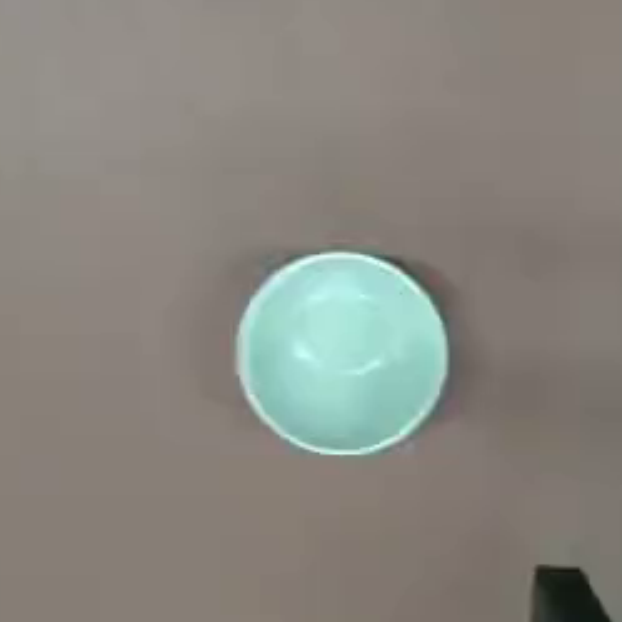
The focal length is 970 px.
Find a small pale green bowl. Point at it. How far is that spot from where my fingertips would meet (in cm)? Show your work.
Where the fingertips would meet: pixel (252, 583), depth ~ 15.6 cm
Small pale green bowl: pixel (340, 335), depth ~ 60.2 cm
Forward = object depth - fingertip depth = 60.2 - 15.6 = 44.6 cm
Right of the fingertips ~ 3.1 cm
Down from the fingertips ~ -0.9 cm
Straight-line distance = sqrt(forward**2 + right**2 + down**2) = sqrt(44.6**2 + 3.1**2 + (-0.9)**2) = 44.7 cm
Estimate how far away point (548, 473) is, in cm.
61.5
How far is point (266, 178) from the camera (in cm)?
60.9
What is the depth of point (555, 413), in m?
0.610
